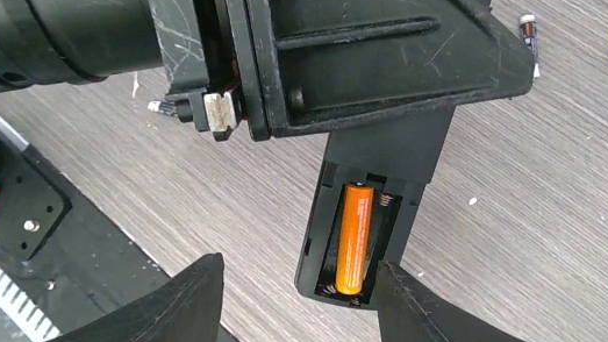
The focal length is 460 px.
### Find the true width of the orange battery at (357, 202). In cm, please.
1.0

